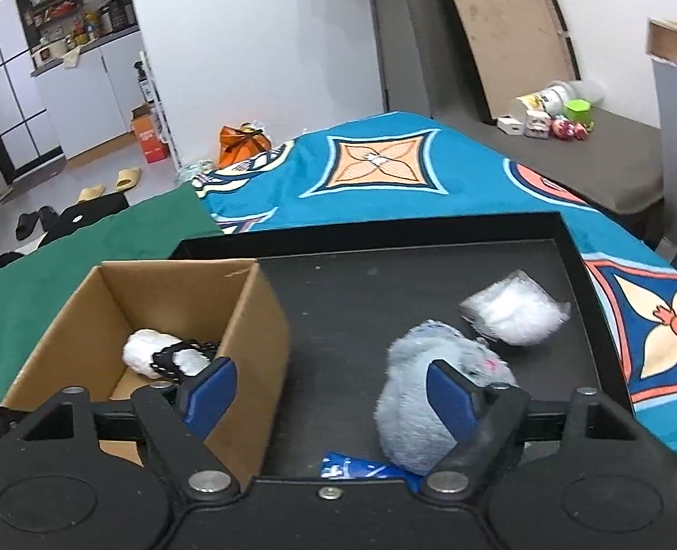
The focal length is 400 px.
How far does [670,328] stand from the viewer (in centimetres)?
25.9

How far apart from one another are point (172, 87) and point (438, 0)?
1.10 meters

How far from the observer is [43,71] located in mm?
1797

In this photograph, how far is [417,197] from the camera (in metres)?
0.48

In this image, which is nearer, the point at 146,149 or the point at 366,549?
the point at 366,549

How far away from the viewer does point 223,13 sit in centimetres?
122.6

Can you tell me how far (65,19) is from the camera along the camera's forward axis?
1.91 metres

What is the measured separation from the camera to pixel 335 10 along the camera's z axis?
136.3 centimetres

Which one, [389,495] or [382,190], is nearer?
[389,495]

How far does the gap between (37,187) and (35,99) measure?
0.72 m

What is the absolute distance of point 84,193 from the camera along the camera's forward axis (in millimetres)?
1683

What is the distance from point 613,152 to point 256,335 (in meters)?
0.67

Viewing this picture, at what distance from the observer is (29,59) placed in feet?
6.53

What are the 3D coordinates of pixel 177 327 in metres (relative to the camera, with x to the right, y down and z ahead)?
(-0.134, 0.044, 0.317)

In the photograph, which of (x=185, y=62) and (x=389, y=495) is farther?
(x=185, y=62)

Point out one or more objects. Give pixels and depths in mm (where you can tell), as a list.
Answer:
- tray (373, 290): 365 mm
- grey plush (419, 398)

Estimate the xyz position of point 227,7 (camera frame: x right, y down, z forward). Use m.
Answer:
(-0.404, -0.985, 1.216)

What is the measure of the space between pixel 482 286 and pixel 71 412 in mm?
327
